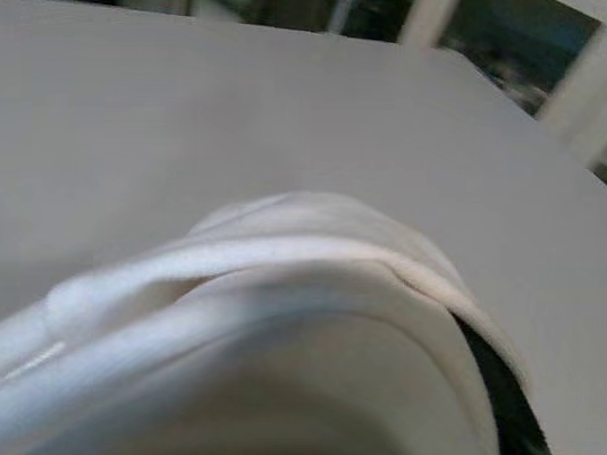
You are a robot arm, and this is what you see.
The camera is separated from the surface at (89, 203) by 0.303m.
Between the surface at (390, 454) and the surface at (190, 152), the lens is nearest to the surface at (390, 454).
Of the surface at (597, 107) and the surface at (306, 453), the shallower in depth is the surface at (306, 453).
The surface at (187, 289) has a depth from the camera of 0.078m.
